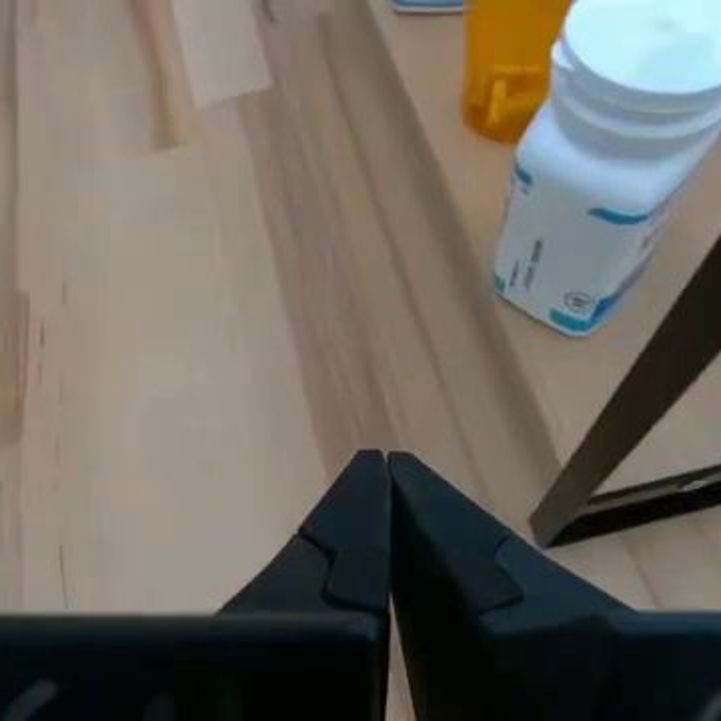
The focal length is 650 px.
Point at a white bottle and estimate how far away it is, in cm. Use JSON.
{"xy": [651, 59], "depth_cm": 13.3}
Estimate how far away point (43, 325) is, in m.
0.28
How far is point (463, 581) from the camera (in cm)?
6.5
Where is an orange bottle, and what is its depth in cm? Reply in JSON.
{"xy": [491, 97], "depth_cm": 23.2}
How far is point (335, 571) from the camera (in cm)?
6.5
